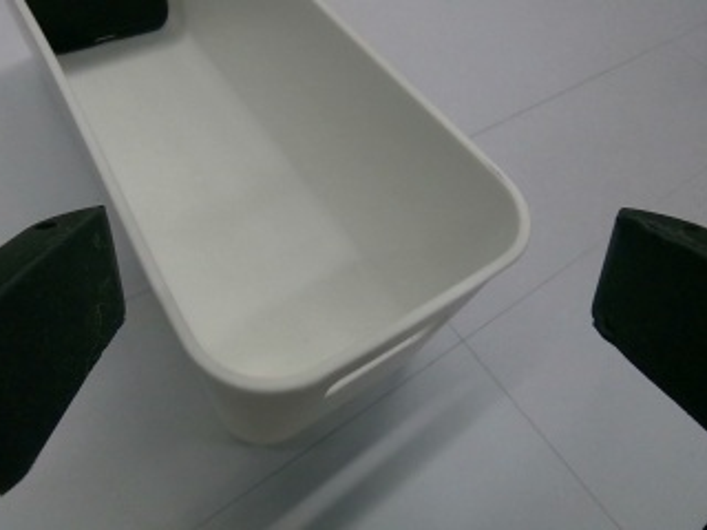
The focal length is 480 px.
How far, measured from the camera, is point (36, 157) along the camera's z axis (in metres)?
0.23

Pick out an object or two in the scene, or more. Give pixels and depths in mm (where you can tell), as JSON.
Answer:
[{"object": "slot handle", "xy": [367, 376]}, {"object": "long white plastic bin", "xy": [301, 246], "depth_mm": 225}]

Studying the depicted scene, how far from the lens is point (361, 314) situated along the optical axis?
0.692 feet

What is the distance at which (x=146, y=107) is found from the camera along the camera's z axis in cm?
25.5

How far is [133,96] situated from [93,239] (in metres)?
0.21

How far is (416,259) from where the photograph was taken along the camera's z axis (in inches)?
7.35

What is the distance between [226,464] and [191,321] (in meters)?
0.06

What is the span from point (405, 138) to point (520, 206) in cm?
5.0

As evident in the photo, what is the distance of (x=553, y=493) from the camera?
189 millimetres

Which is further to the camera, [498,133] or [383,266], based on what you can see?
[498,133]

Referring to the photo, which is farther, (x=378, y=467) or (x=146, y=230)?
(x=146, y=230)

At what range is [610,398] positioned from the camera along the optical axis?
214 mm

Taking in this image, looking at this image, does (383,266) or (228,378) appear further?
(383,266)

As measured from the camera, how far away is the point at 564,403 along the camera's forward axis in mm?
209

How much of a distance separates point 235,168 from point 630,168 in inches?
9.08

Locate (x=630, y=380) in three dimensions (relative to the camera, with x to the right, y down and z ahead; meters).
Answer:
(0.123, 0.052, 0.219)

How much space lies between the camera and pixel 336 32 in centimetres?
17.0

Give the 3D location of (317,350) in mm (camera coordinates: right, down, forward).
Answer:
(-15, 35, 200)
